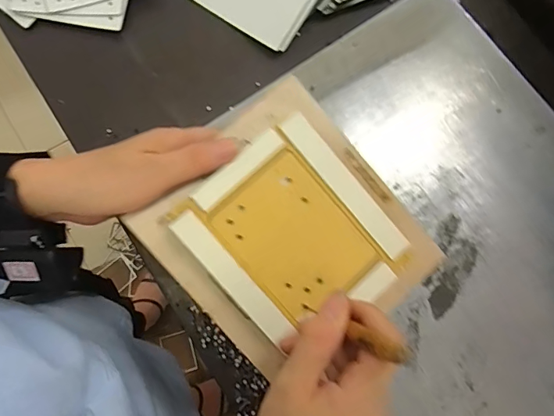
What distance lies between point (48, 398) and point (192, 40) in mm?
325

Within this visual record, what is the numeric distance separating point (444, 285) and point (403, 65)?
0.191m

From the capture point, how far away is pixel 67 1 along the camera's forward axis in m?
0.398

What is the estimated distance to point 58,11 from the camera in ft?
1.309

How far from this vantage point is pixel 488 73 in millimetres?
392

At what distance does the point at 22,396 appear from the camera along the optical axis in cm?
20.3

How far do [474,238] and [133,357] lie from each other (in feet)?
1.006

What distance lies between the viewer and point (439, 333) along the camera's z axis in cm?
34.3

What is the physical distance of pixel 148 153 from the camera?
27.7 cm

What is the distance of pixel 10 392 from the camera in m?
0.199

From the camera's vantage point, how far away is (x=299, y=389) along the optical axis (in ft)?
0.794

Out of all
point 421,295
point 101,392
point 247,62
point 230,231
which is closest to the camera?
point 101,392

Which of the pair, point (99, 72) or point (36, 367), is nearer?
point (36, 367)

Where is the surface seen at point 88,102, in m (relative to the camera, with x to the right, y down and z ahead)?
(-0.175, -0.098, 0.401)

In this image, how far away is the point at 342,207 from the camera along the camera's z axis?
1.045ft

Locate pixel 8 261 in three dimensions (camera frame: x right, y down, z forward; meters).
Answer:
(-0.184, 0.037, 0.292)

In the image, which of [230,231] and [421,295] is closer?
[230,231]

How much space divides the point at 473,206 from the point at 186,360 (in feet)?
3.336

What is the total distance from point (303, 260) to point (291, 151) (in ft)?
0.252

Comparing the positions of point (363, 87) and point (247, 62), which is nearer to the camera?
point (363, 87)

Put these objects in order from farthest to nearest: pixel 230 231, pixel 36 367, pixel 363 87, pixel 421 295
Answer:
1. pixel 363 87
2. pixel 421 295
3. pixel 230 231
4. pixel 36 367

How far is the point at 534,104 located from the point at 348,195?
20.3cm

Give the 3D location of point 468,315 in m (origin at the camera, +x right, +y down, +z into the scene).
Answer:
(0.149, 0.084, 0.348)
